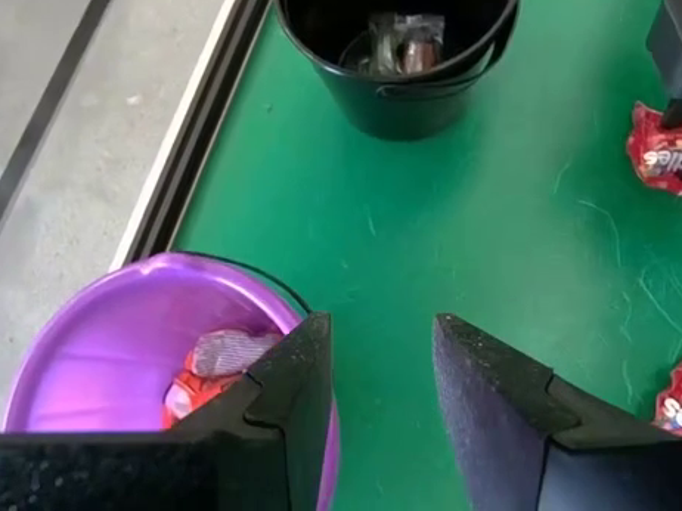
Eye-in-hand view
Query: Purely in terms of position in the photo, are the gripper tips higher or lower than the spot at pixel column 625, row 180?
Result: lower
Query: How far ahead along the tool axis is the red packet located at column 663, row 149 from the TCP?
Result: 232 millimetres
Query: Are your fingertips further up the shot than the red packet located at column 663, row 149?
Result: no
